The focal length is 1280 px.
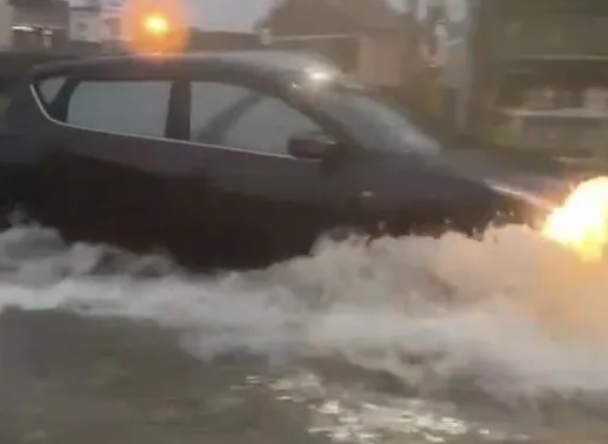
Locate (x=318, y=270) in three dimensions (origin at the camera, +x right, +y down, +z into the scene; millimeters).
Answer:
(77, 266, 6975)

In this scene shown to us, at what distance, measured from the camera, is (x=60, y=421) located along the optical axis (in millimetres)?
5103

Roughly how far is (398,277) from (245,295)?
956mm

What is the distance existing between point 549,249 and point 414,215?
764 millimetres

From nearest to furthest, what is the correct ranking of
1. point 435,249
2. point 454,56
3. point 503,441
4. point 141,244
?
point 503,441
point 435,249
point 141,244
point 454,56

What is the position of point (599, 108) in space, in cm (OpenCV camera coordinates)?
(357, -137, 1546)

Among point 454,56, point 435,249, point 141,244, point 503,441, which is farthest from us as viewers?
point 454,56

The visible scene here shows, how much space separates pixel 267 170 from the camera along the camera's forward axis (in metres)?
7.23

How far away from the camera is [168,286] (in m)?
7.49

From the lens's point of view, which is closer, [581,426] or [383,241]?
[581,426]

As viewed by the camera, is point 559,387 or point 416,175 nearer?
point 559,387

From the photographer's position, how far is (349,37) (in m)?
12.6

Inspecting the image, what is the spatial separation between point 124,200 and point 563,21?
9161 mm

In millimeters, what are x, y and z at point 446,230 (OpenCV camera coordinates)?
(736, 46, 6619)

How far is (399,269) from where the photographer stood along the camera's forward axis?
668 centimetres

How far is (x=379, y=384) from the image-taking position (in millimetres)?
5561

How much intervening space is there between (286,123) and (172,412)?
2.52 meters

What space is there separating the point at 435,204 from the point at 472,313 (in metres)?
0.61

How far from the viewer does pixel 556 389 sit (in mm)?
5433

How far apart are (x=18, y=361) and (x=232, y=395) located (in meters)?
1.23

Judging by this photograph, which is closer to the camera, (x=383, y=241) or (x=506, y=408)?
(x=506, y=408)

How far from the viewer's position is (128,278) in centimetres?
776

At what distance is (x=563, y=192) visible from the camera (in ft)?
21.5
